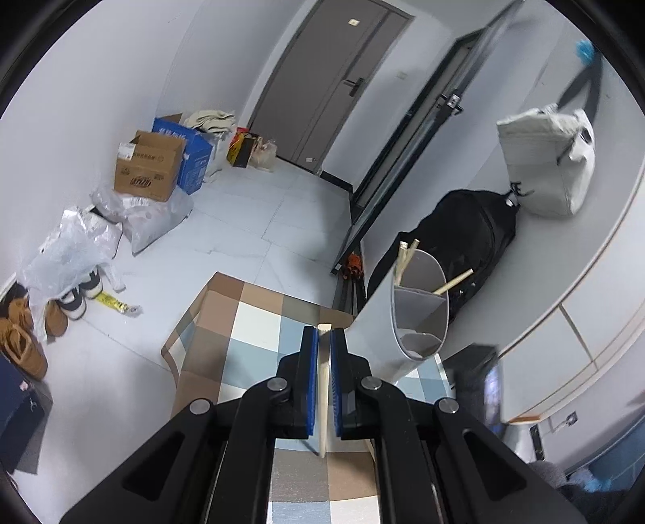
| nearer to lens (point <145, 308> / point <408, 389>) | Point <408, 389>. |
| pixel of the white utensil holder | <419, 306> |
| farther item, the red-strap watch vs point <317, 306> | No red-strap watch in this image. |
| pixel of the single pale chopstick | <323, 387> |
